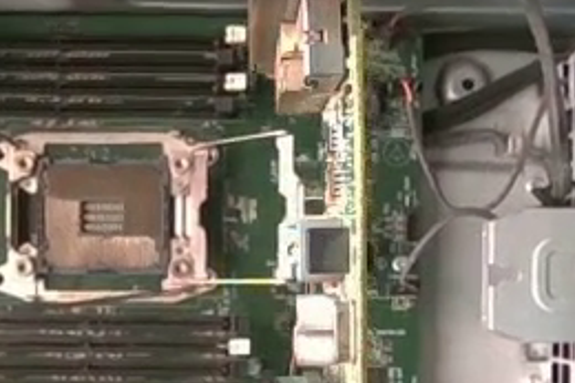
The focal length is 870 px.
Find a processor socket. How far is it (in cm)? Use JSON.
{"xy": [105, 204], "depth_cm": 39.2}
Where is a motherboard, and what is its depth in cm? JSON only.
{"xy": [65, 233], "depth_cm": 39.2}
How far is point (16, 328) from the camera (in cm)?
39.3
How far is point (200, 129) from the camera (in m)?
0.39
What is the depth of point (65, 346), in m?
0.39
